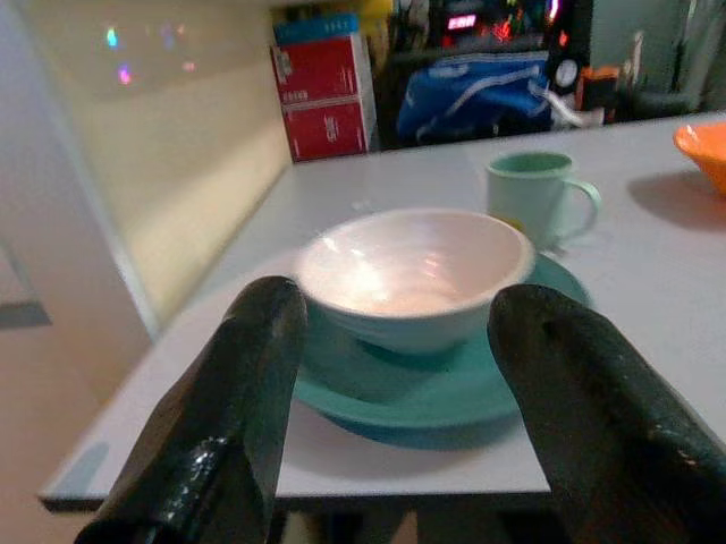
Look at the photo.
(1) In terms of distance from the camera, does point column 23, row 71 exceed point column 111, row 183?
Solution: no
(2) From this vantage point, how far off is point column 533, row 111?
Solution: 86.5 cm
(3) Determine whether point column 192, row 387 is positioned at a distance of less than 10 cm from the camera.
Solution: yes
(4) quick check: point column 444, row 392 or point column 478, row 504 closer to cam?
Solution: point column 478, row 504
